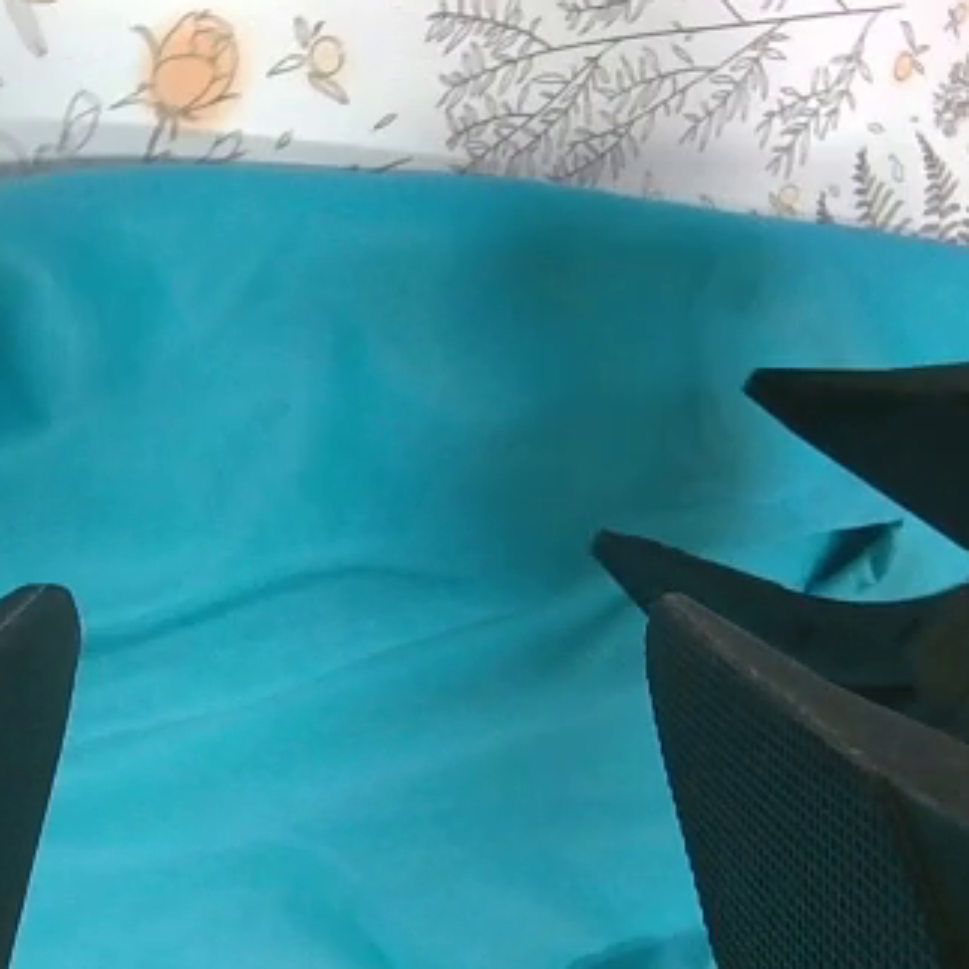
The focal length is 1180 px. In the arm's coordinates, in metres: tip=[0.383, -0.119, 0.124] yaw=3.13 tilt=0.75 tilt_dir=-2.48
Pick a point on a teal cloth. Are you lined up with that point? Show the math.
Teal cloth: at (315, 426)
Spot straight below the gripper: (52, 389)
Offset right in the image ≈ 0.060 m
Offset up in the image ≈ -0.022 m
Image right, in the arm's axes = (cos(yaw), sin(yaw)) = (cos(3.13), sin(3.13)) = (-1.000, 0.012)
Image up, in the arm's axes = (-sin(yaw), cos(yaw)) = (-0.012, -1.000)
Move = offset right × image right + offset up × image up = 0.060 × (-1.000, 0.012) + (-0.022) × (-0.012, -1.000) = (-0.060, 0.023) m
New position = tip + move = (0.383, -0.119) + (-0.060, 0.023) = (0.323, -0.096) m
Distance to move = √((-0.060)² + 0.023²) = 0.064 m
Lined up (within 0.02 m)? 0.064 ≥ 0.02, so no
